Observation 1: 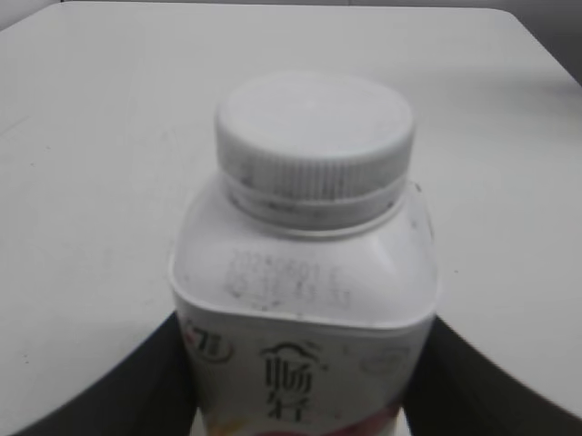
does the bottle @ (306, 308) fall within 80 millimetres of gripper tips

yes

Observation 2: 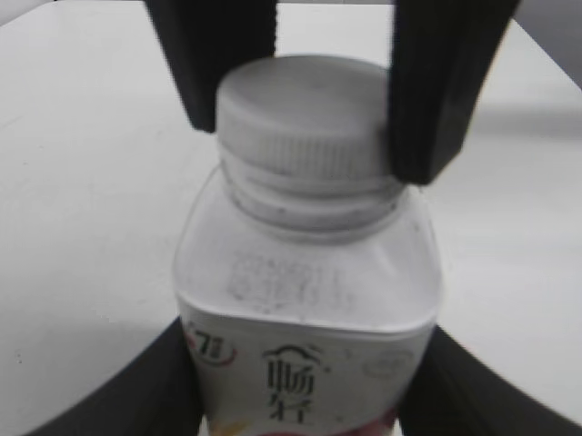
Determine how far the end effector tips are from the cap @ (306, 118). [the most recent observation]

68 millimetres

